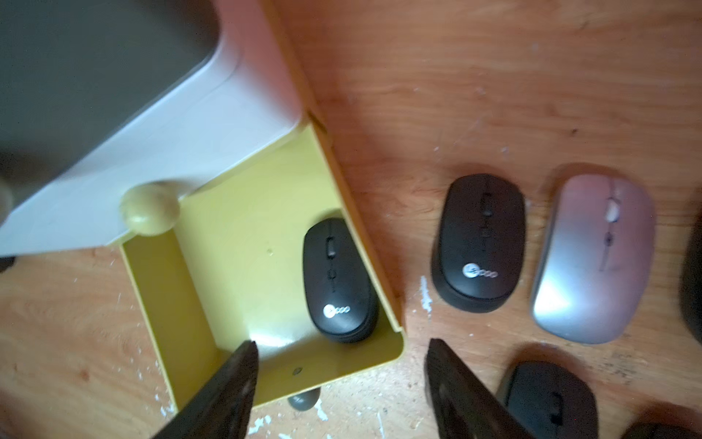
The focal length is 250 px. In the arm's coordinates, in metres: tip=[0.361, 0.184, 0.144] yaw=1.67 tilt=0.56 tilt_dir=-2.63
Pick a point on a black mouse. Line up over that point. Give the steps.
Black mouse: at (479, 243)
Spot straight below the gripper: (377, 291)
Error right in the image ≈ 0.074 m
Error up in the image ≈ 0.036 m
Image right, in the arm's axes = (cos(yaw), sin(yaw)) = (cos(1.67), sin(1.67)) = (-0.099, 0.995)
Image up, in the arm's axes = (-sin(yaw), cos(yaw)) = (-0.995, -0.099)
Move = error right · image right + error up · image up = 0.074 · (-0.099, 0.995) + 0.036 · (-0.995, -0.099) = (-0.043, 0.070) m
New position = tip + move = (0.361, 0.184) + (-0.043, 0.070) = (0.318, 0.254) m
Distance to move = √((-0.043)² + 0.070²) = 0.082 m
Lined up to begin with (within 0.02 m)? 0.082 ≥ 0.02, so no
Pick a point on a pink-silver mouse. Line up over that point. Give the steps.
Pink-silver mouse: at (595, 258)
Spot straight below the gripper: (377, 291)
Error right in the image ≈ 0.144 m
Error up in the image ≈ 0.028 m
Image right, in the arm's axes = (cos(yaw), sin(yaw)) = (cos(1.67), sin(1.67)) = (-0.099, 0.995)
Image up, in the arm's axes = (-sin(yaw), cos(yaw)) = (-0.995, -0.099)
Move = error right · image right + error up · image up = 0.144 · (-0.099, 0.995) + 0.028 · (-0.995, -0.099) = (-0.042, 0.141) m
New position = tip + move = (0.361, 0.184) + (-0.042, 0.141) = (0.319, 0.325) m
Distance to move = √((-0.042)² + 0.141²) = 0.147 m
Lined up to begin with (within 0.02 m)? 0.147 ≥ 0.02, so no
